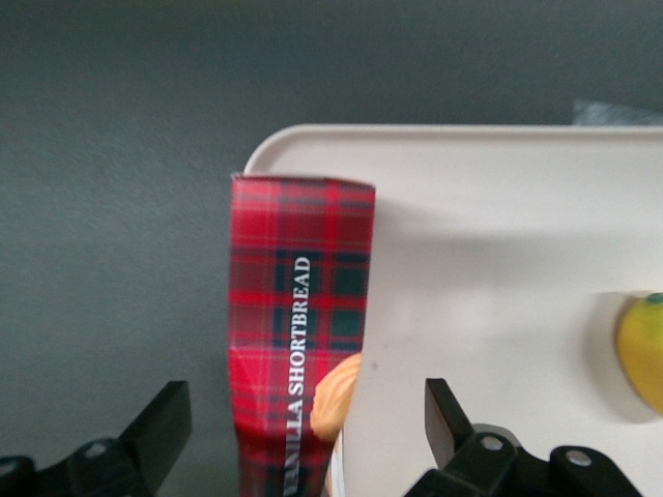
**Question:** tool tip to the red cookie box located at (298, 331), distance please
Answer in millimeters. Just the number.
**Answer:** 58

